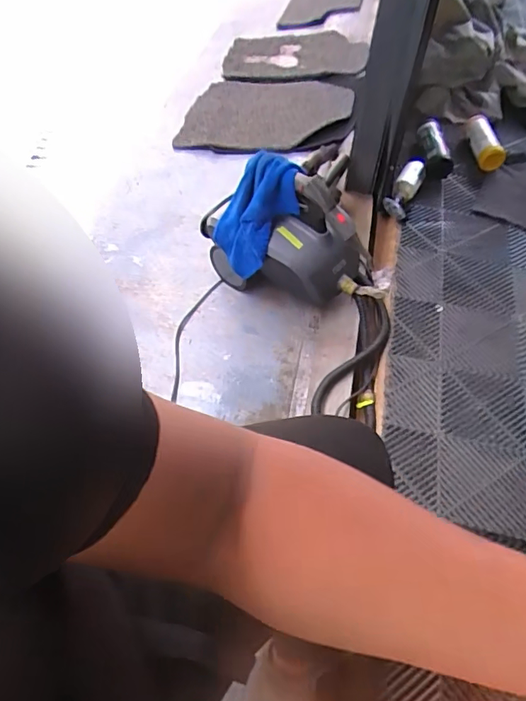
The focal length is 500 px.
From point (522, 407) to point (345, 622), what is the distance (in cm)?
103.4

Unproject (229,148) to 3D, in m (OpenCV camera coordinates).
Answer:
(-0.114, -0.679, 1.682)

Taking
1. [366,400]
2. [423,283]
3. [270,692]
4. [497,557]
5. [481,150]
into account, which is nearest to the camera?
[497,557]

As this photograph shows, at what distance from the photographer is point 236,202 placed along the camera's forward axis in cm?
117.8

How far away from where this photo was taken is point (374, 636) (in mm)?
285

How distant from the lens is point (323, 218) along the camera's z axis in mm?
1146

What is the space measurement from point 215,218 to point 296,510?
1085 millimetres

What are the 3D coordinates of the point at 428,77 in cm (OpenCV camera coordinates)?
(57.1, -94.3, 172.8)

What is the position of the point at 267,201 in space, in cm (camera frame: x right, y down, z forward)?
(1.2, -35.5, 119.1)

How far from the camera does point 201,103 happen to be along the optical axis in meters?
1.887

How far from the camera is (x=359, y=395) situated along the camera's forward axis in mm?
1185

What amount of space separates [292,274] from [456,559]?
3.252ft

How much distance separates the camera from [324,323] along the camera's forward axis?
1.300m

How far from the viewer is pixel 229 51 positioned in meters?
2.088

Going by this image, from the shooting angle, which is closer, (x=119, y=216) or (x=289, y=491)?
(x=289, y=491)

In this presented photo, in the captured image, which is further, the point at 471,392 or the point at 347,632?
the point at 471,392

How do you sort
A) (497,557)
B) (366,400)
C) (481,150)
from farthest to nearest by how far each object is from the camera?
(481,150) → (366,400) → (497,557)

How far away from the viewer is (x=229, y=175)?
1575 mm

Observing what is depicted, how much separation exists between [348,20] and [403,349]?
196.4 centimetres

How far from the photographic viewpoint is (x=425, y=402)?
1167 mm

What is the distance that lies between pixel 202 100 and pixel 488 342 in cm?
135.6

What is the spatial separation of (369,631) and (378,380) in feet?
3.084
